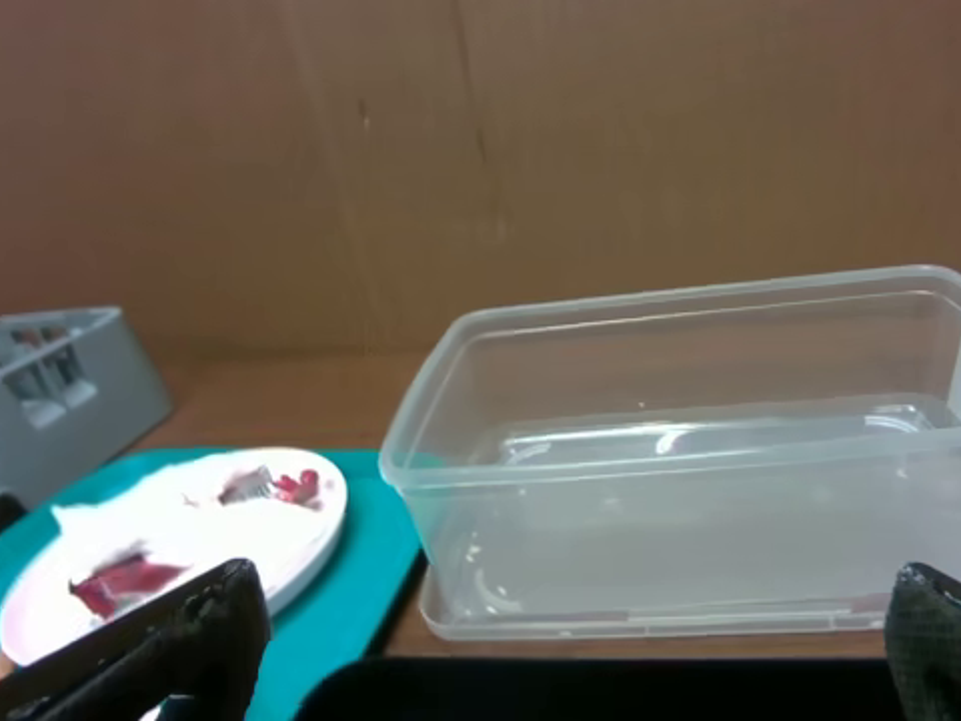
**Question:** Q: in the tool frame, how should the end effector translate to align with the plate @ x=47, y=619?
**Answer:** Left 0.292 meters, down 0.208 meters.

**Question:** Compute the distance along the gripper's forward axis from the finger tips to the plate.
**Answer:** Roughly 0.190 meters.

